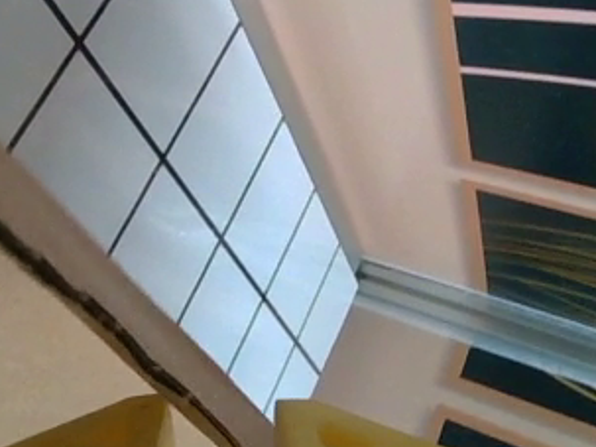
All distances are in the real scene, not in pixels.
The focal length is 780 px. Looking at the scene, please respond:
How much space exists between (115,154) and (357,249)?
0.420 metres

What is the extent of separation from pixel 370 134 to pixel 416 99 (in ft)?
0.237

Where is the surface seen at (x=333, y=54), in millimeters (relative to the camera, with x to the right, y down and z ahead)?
(23, -112, 513)

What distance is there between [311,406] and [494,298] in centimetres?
73.0

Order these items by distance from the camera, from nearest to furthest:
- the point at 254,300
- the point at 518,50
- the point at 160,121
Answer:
the point at 160,121 < the point at 518,50 < the point at 254,300

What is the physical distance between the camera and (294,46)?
1.668ft

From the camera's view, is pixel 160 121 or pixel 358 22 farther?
pixel 358 22

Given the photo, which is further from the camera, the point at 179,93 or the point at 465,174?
the point at 465,174

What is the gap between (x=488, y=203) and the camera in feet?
2.046

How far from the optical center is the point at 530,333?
0.786 meters

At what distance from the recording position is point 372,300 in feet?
2.773

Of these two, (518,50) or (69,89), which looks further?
(518,50)

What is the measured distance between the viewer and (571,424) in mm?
765

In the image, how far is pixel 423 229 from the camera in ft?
2.346

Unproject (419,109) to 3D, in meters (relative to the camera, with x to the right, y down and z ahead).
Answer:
(0.082, -0.079, 0.540)

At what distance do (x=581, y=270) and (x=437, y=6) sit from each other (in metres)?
0.316

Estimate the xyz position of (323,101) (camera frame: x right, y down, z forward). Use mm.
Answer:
(18, -88, 562)

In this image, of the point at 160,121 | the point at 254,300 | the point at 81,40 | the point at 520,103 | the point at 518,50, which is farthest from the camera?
the point at 254,300

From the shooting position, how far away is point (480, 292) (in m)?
0.796

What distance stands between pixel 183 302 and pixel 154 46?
0.171 meters

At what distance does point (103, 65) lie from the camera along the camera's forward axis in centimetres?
35.2

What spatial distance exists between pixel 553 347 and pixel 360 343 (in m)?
0.187

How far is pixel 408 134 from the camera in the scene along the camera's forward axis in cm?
57.6
